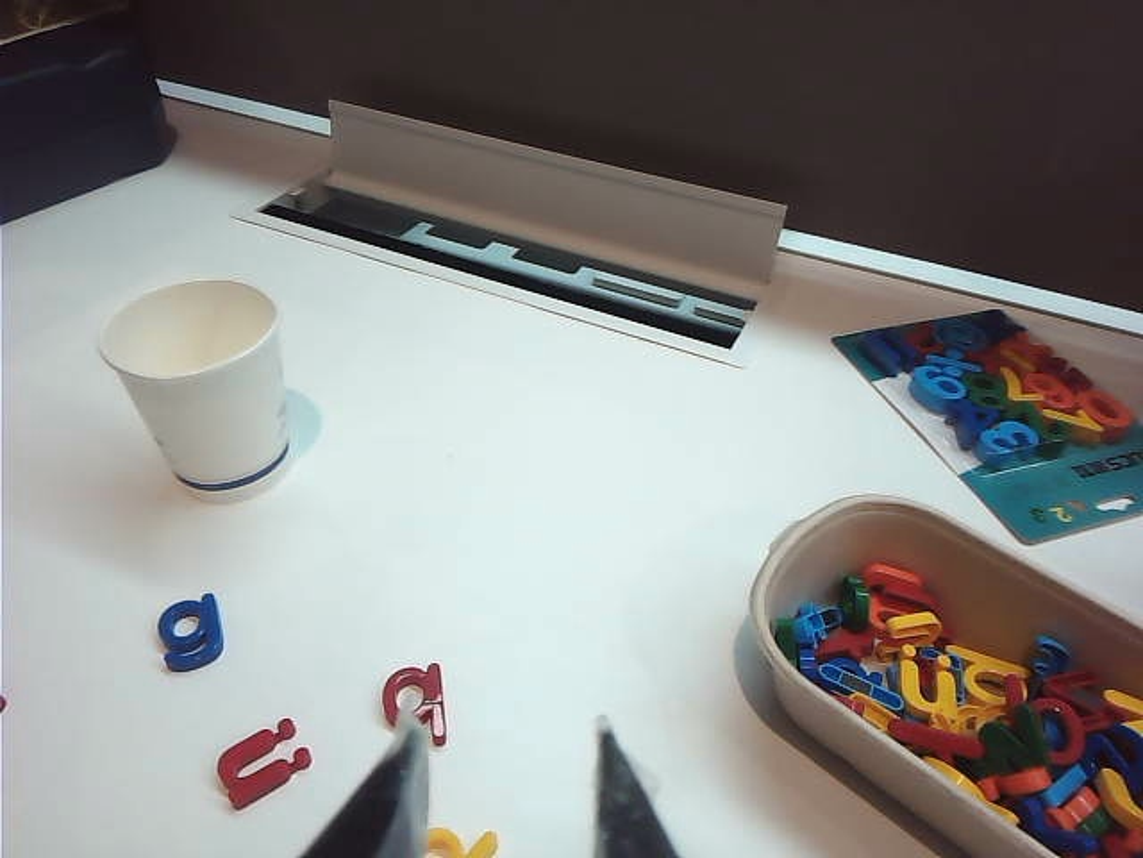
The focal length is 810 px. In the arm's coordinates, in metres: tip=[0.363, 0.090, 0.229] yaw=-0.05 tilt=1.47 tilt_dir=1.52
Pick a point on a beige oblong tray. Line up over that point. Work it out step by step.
Beige oblong tray: pixel (786, 601)
Where the gripper would land: below the image
Gap right in the image ≈ 0.096 m
Gap up in the image ≈ 0.165 m
Image right, in the arm's axes = (cos(yaw), sin(yaw)) = (cos(-0.05), sin(-0.05)) = (0.999, -0.050)
Image up, in the arm's axes = (-sin(yaw), cos(yaw)) = (0.050, 0.999)
Move = gap right × image right + gap up × image up = 0.096 × (0.999, -0.050) + 0.165 × (0.050, 0.999) = (0.104, 0.160) m
Goal = tip + move = (0.363, 0.090) + (0.104, 0.160) = (0.467, 0.250) m
Distance to move = √(0.104² + 0.160²) = 0.191 m
Lined up before the move (within 0.02 m)? 0.191 ≥ 0.02, so no
